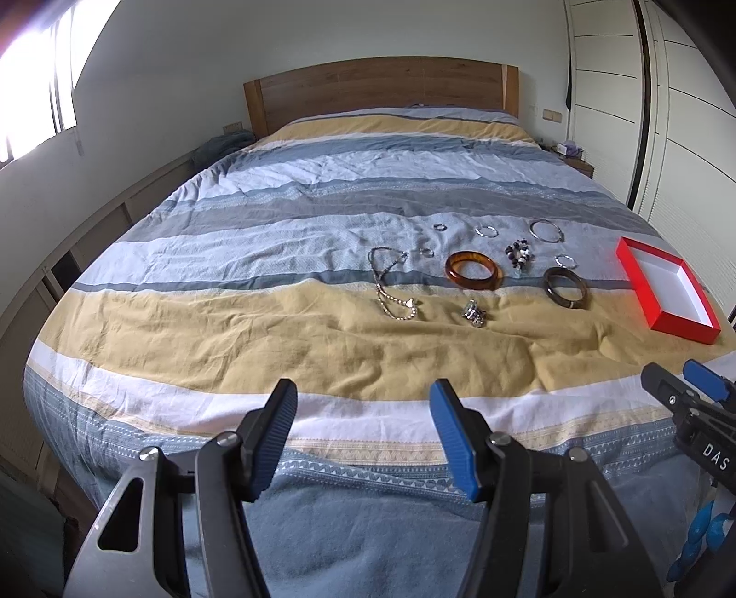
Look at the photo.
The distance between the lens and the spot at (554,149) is 143.1 centimeters.
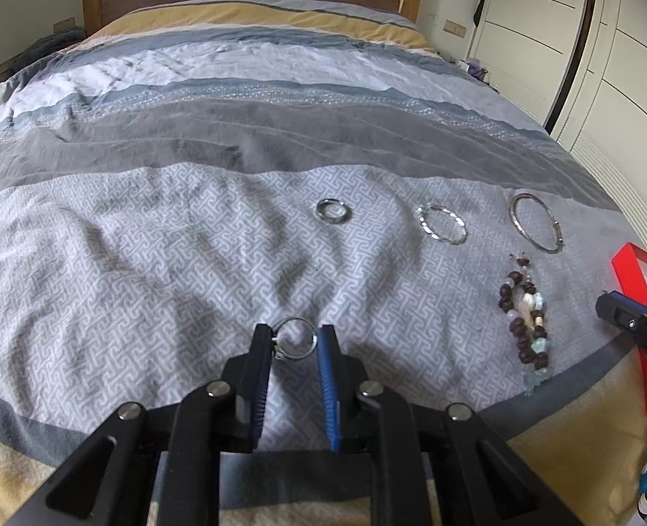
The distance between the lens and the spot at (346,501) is 8.7 centimeters.
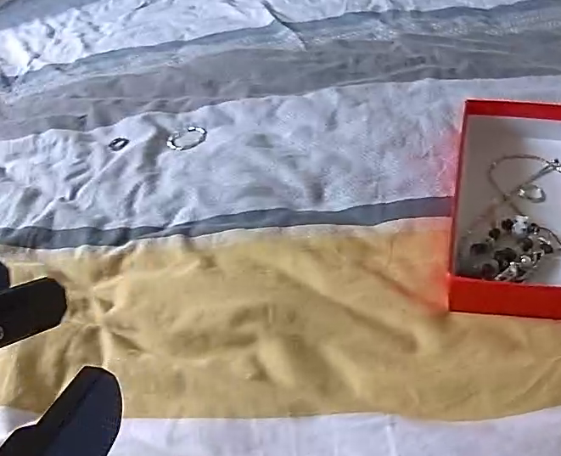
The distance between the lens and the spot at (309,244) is 39.2 centimeters.
